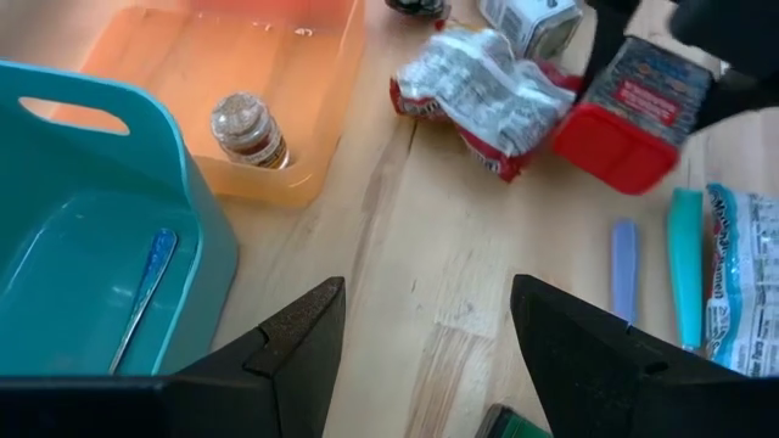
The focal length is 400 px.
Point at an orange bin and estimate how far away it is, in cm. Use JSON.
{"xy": [196, 49], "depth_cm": 34.5}
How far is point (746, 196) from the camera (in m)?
0.251
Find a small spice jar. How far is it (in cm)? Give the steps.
Location: (245, 128)
Edges: (225, 150), (274, 121)
Span in the image = sqrt((274 - 225)**2 + (150 - 121)**2) = 57 px
Real span ~ 3.7 cm
Depth = focal length * real span / span in the image = 400 * 3.7 / 57 = 26.0 cm
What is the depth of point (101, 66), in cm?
33.9
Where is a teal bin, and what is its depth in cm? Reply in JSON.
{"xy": [101, 187], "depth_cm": 28.4}
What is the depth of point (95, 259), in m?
0.275
